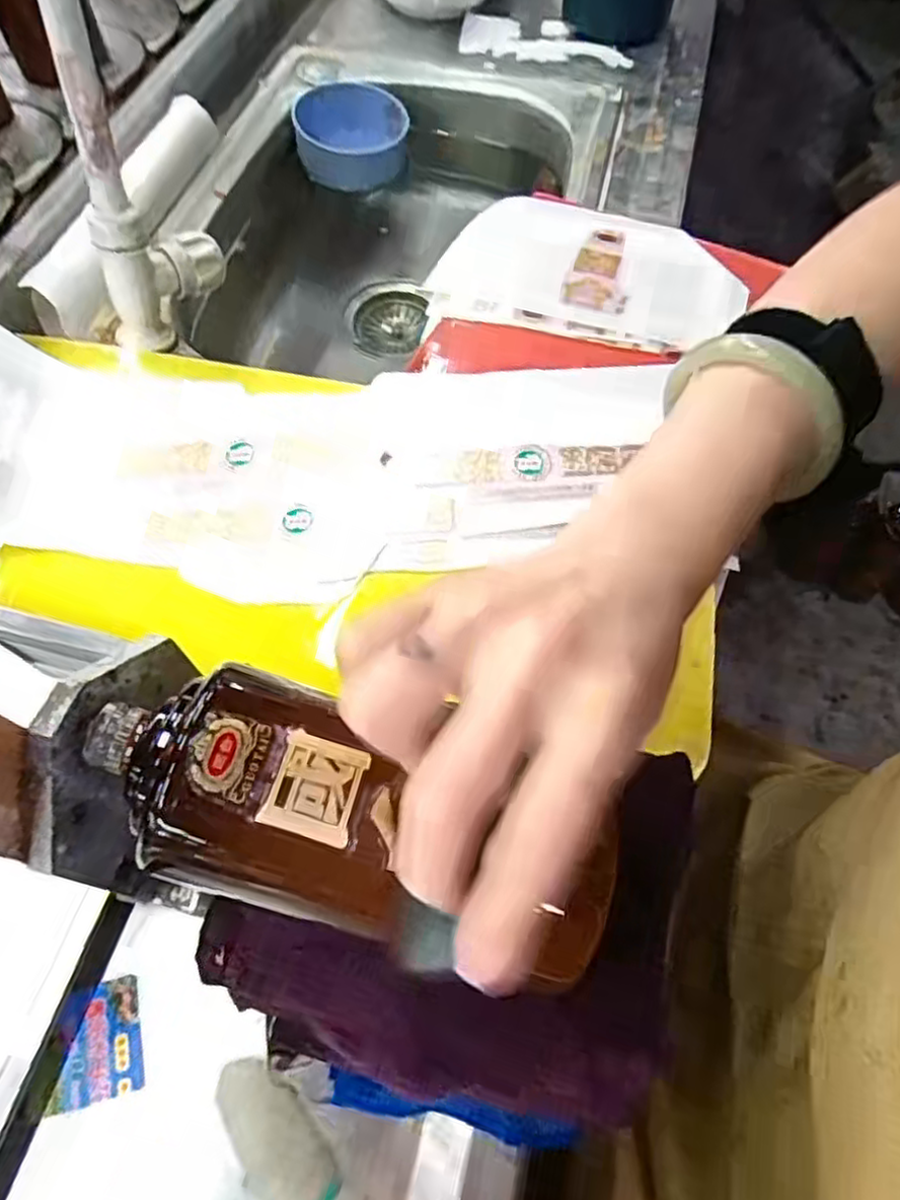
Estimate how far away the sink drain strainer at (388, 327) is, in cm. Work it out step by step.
Endpoints: (351, 323), (425, 323)
Actual size ~ 7.2 cm
Size in the image = 425 - 351 = 74 px
Focal length ~ 700 px
Depth = focal length * actual size / size in the image = 700 * 7.2 / 74 = 68.1 cm
